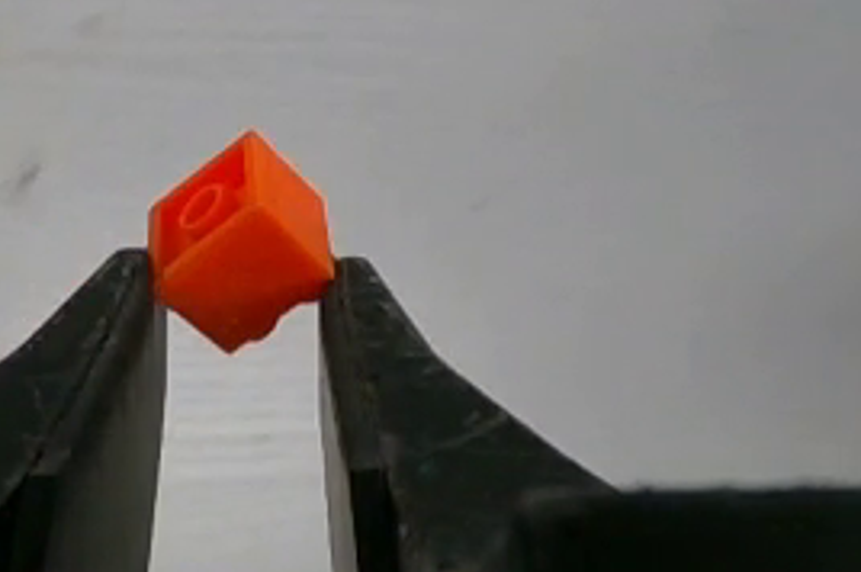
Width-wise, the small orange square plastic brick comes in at 2.1 cm.
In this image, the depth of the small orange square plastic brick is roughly 13.2 cm.
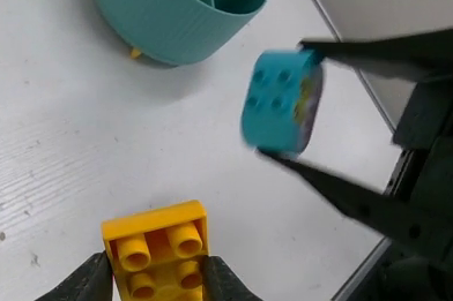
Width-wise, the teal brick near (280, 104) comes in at 4.4 cm.
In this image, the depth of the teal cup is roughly 36.7 cm.
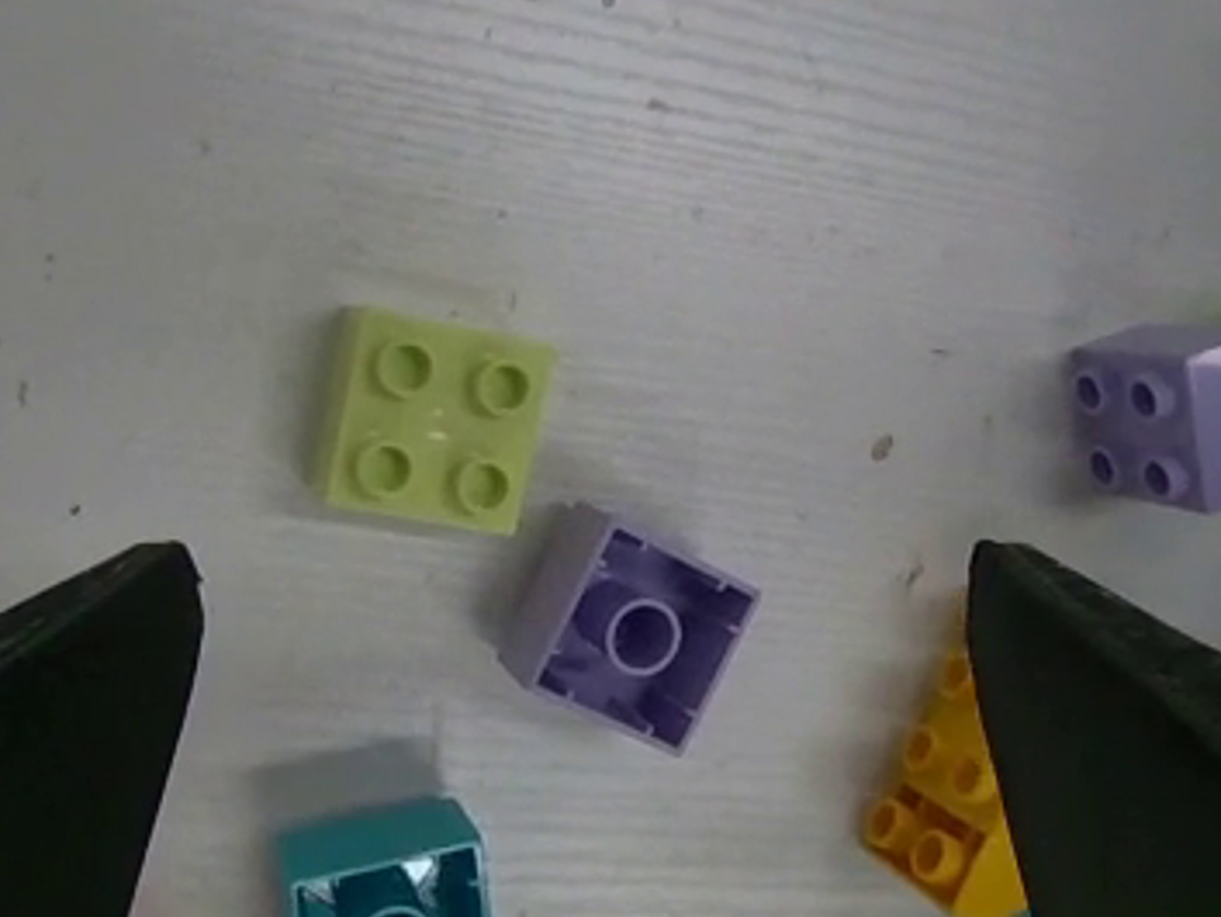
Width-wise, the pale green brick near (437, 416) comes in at 3.4 cm.
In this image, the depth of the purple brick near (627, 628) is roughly 23.6 cm.
